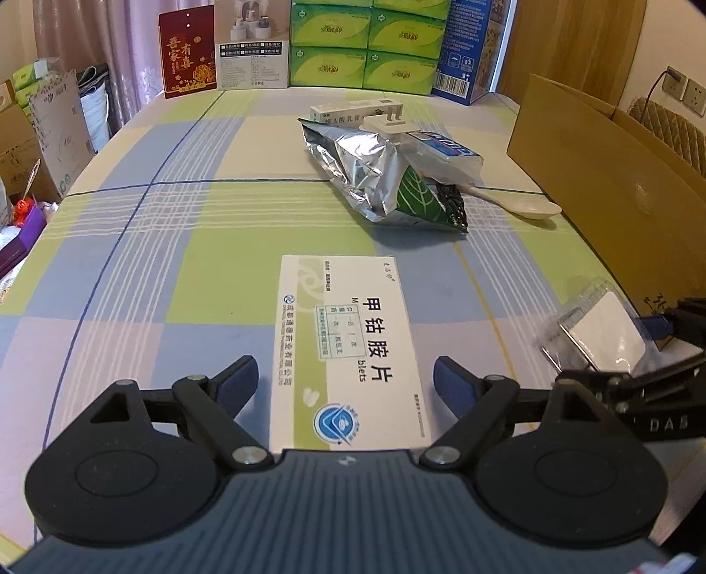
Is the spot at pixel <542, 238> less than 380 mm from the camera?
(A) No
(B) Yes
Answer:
(B) Yes
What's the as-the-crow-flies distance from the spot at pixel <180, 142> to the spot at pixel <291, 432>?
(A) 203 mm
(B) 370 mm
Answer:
(B) 370 mm
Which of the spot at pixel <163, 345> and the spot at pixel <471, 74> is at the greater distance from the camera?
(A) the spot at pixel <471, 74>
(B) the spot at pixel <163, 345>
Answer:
(A) the spot at pixel <471, 74>
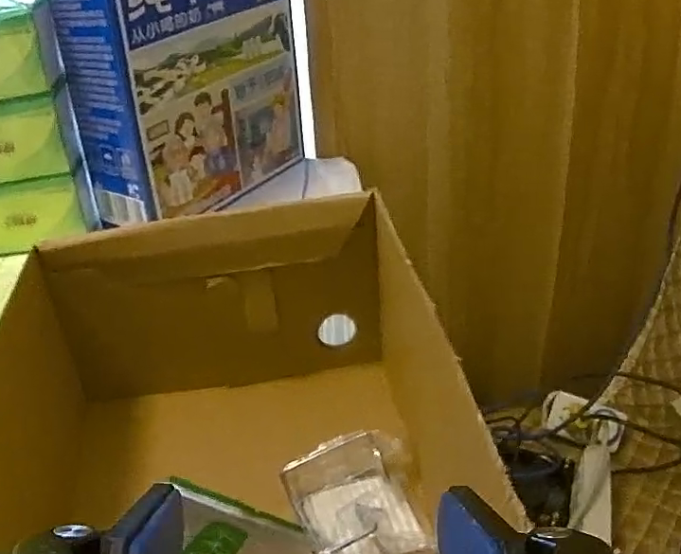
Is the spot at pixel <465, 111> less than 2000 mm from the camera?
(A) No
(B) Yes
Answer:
(B) Yes
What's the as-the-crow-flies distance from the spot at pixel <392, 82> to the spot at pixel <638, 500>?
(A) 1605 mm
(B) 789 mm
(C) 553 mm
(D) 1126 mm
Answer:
(C) 553 mm
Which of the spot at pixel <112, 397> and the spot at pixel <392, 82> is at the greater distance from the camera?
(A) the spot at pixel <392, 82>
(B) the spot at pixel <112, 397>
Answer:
(A) the spot at pixel <392, 82>
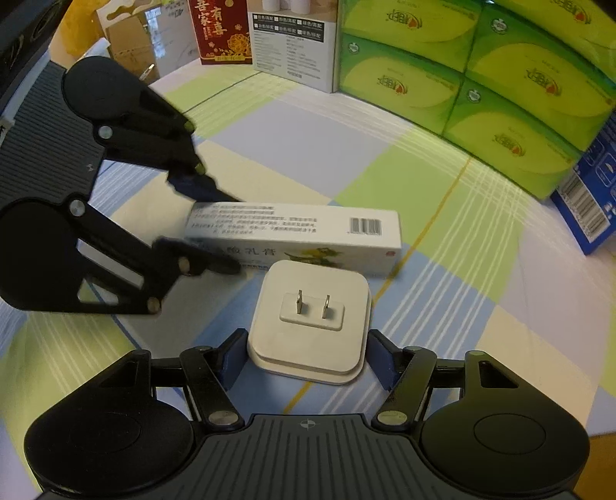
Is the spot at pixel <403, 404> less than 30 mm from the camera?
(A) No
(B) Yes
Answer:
(A) No
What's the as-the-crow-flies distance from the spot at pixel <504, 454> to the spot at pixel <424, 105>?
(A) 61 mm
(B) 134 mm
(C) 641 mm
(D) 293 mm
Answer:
(D) 293 mm
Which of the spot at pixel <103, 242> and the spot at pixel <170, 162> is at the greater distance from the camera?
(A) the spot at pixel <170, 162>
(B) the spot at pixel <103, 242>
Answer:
(A) the spot at pixel <170, 162>
